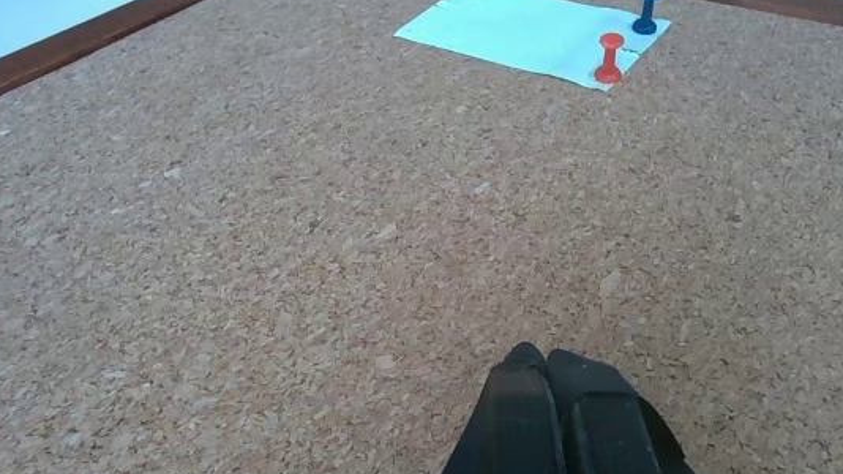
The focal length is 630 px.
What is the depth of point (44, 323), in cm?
12.1
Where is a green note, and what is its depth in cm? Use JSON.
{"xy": [524, 26], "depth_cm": 20.2}
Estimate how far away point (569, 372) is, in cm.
9.1
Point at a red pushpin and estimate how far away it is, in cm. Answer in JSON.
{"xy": [611, 56], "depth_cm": 17.5}
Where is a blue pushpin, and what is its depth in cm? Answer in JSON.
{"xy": [648, 10], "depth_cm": 19.4}
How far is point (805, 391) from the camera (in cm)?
10.7
